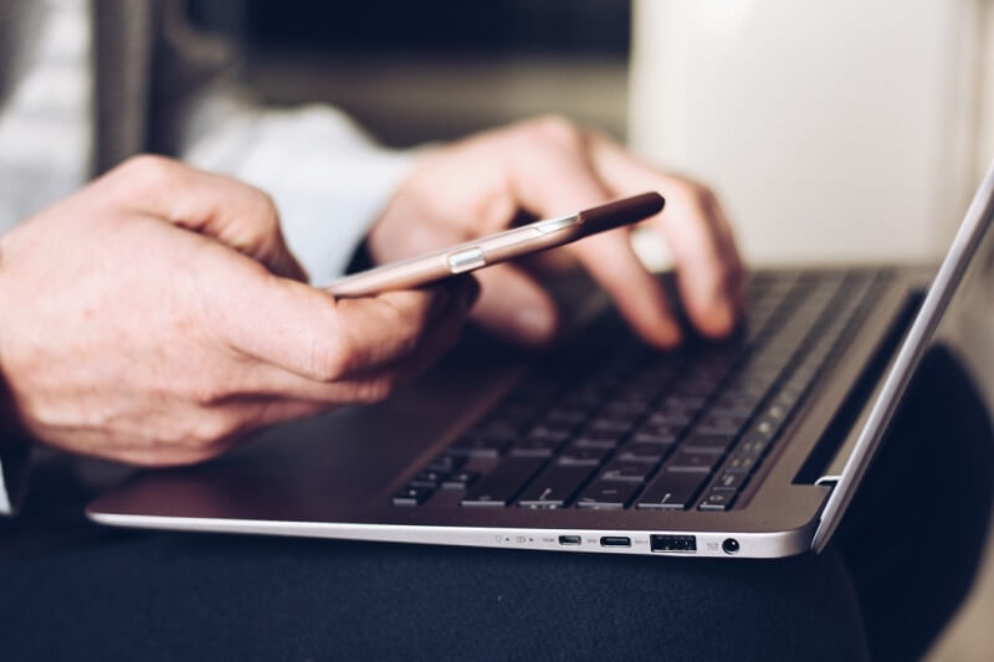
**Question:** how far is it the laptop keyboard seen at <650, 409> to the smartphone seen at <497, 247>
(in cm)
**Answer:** 14.5 centimetres

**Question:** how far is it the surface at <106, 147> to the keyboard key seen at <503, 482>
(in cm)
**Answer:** 41.7 centimetres

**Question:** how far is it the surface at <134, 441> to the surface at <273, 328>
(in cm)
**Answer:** 8.9 centimetres

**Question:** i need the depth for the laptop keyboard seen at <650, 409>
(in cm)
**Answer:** 67.6 centimetres

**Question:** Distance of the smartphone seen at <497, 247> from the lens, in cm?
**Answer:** 55.7 centimetres

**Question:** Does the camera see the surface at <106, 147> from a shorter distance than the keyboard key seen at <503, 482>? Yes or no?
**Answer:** no

